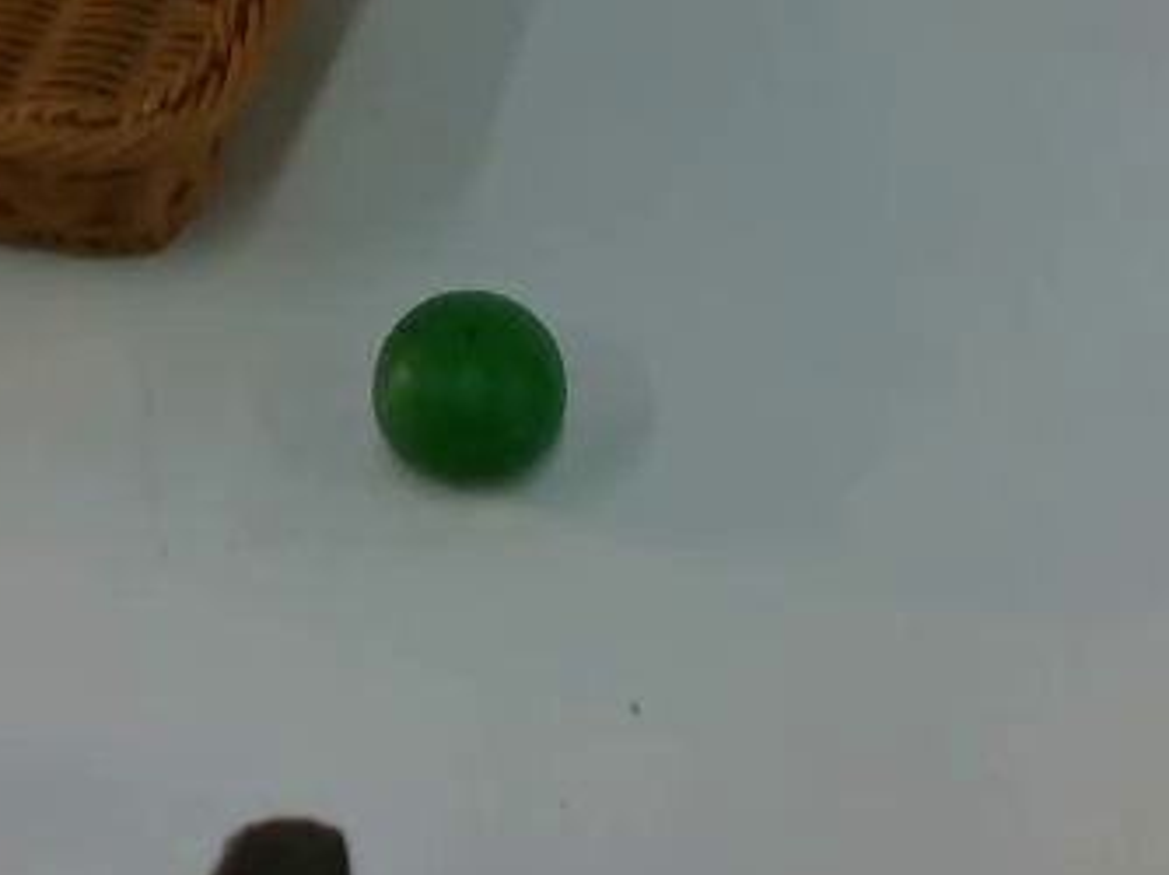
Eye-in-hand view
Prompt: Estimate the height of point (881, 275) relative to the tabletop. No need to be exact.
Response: 0 millimetres.

